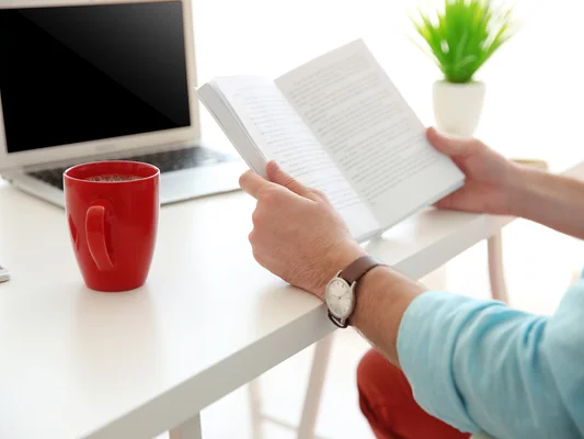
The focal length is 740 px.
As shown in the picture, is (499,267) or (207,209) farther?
(499,267)

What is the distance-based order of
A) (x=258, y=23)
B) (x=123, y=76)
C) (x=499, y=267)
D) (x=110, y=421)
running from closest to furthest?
(x=110, y=421) → (x=123, y=76) → (x=499, y=267) → (x=258, y=23)

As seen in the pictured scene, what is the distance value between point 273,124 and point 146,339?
291 millimetres

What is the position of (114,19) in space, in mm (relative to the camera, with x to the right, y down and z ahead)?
(-270, -304, 1124)

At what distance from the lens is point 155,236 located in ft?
2.33

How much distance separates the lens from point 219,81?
78cm

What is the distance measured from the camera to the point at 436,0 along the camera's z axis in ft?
5.41

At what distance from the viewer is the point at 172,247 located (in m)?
0.82

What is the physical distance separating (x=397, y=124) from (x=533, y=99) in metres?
0.96

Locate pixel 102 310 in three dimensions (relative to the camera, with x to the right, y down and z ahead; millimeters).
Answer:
(-171, 82, 666)

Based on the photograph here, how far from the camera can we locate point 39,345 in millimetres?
604

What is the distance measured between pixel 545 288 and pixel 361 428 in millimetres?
948

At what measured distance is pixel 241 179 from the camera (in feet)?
2.53

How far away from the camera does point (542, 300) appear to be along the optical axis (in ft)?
7.31

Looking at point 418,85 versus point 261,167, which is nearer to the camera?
point 261,167

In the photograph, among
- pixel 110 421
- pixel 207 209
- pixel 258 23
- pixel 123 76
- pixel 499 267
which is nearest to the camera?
pixel 110 421

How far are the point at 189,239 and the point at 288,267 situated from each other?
174 millimetres

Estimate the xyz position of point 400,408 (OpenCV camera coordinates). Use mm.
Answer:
(143, 250, 979)

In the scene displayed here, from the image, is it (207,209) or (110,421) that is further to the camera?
(207,209)

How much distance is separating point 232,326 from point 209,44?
1.22 meters

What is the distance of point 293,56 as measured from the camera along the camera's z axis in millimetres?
1922

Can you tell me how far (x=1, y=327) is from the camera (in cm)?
64

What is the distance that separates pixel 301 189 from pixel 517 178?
0.34 metres
